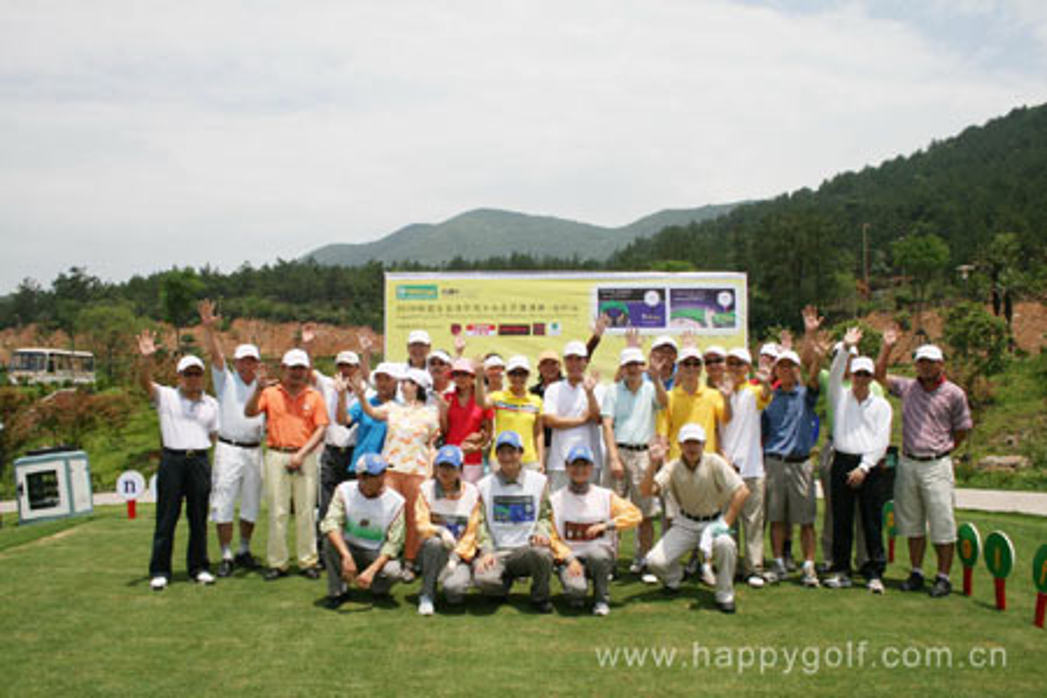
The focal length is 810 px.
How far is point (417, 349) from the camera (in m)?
7.820
